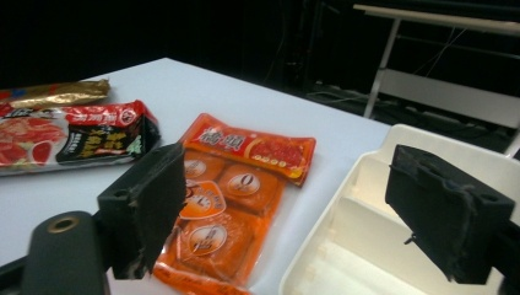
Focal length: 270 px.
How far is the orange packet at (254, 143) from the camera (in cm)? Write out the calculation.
Physical size ≈ 18.5 cm
Edge pixels: (192, 123), (311, 163)
Size in the image = √((311 - 192)² + (163 - 123)²) = 126 px
Distance = focal length · physical size / size in the image = 270 · 18.5 / 126 = 39.6 cm
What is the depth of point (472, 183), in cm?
7.0
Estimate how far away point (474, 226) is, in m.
0.064
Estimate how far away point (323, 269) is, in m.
0.237
